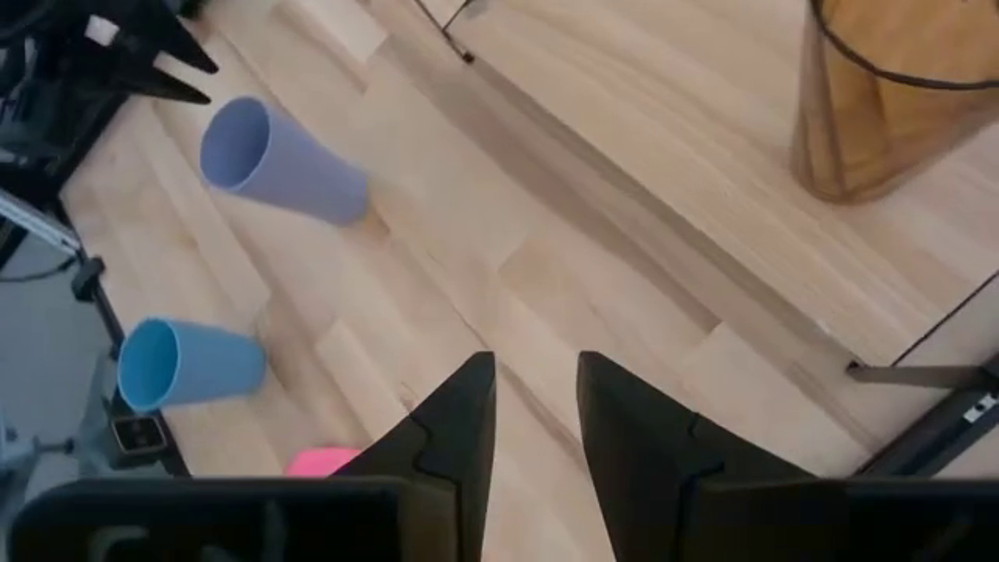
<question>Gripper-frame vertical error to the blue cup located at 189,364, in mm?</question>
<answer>You'd move 151 millimeters down.</answer>
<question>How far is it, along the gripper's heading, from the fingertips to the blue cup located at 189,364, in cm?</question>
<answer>Roughly 27.1 centimeters.</answer>
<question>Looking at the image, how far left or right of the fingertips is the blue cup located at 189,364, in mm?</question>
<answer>264 millimeters to the left, approximately.</answer>
